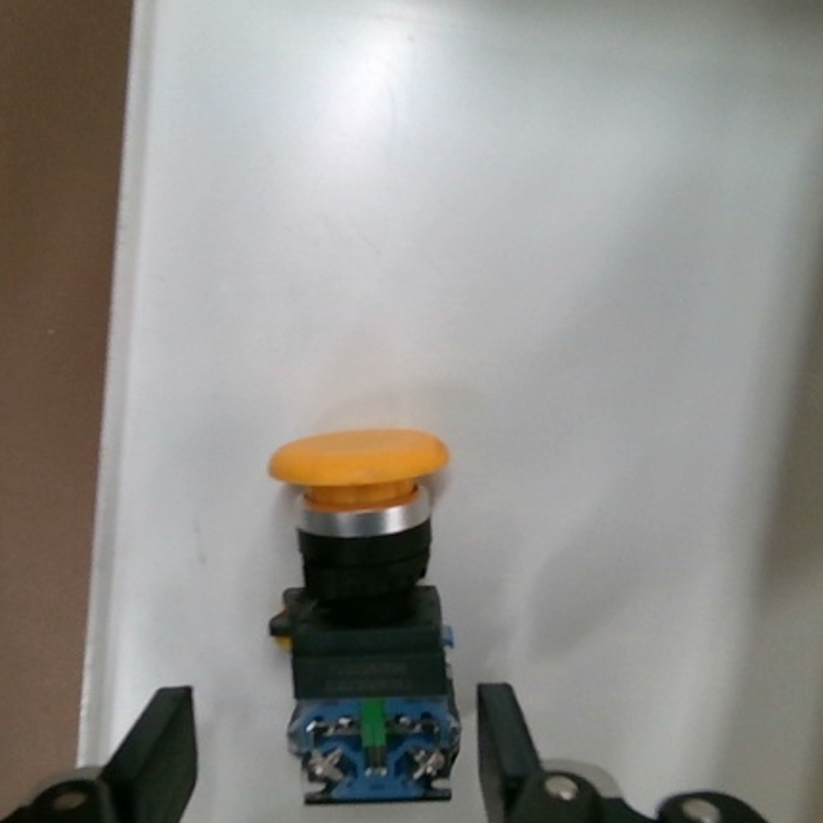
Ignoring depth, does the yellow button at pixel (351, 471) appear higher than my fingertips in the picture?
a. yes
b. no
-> a
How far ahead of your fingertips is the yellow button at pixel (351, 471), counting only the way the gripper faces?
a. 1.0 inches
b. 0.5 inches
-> b
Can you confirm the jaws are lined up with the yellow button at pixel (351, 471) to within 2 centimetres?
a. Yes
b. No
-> b
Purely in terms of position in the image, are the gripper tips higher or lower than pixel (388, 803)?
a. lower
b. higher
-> b
